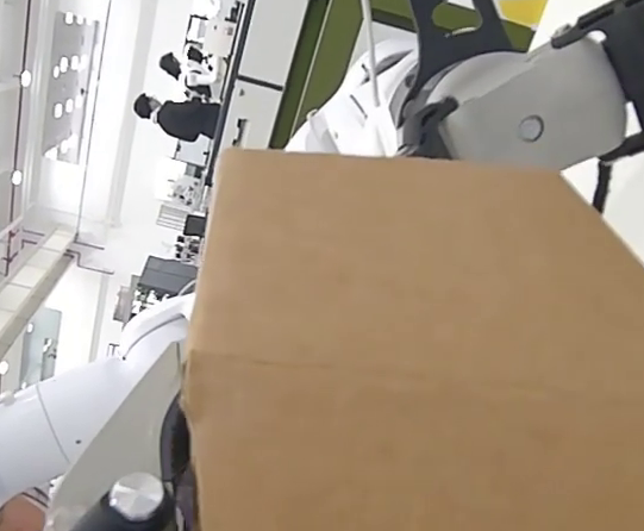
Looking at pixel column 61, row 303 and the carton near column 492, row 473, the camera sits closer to the carton near column 492, row 473.
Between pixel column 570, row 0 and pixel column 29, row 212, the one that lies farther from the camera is pixel column 29, row 212.
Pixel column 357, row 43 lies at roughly 2.9 feet from the camera.
